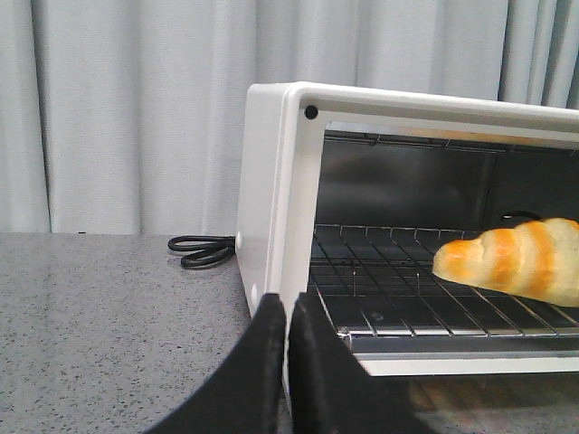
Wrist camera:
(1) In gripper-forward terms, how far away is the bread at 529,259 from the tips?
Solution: Approximately 160mm.
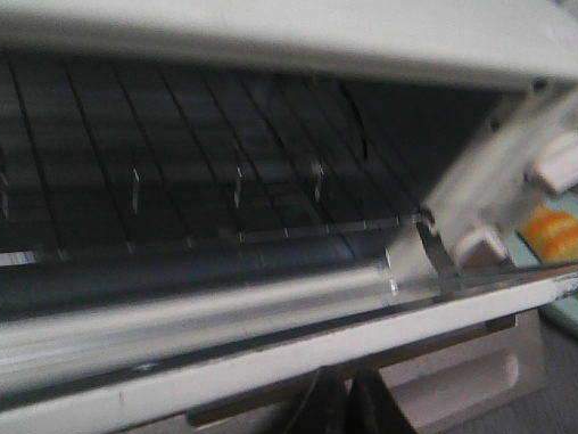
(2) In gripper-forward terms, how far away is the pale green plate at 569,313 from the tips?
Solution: Approximately 297mm.
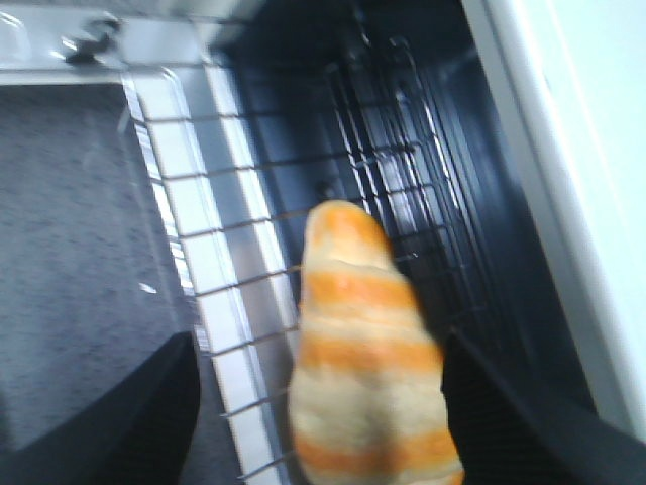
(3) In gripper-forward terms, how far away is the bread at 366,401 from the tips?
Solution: Approximately 42mm.
